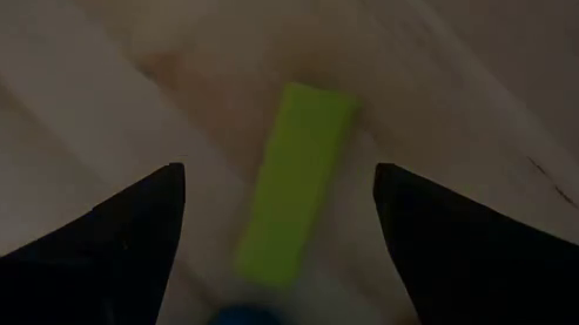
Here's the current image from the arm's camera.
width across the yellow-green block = 1.2 inches
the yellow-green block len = 3.4 inches
